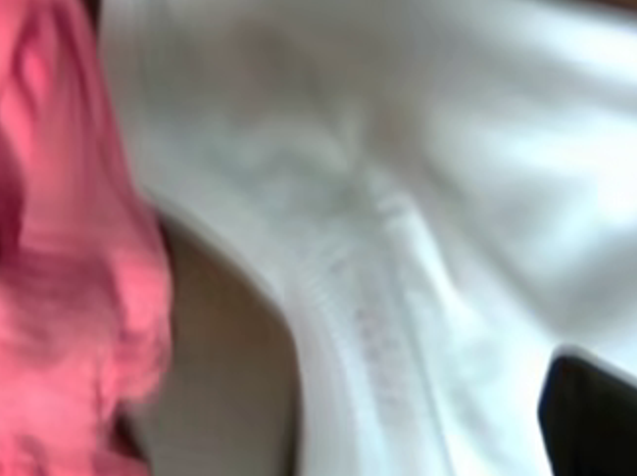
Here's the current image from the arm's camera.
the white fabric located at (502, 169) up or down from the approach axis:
down
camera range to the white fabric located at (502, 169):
21.2 cm
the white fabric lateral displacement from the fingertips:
right: 9.3 cm
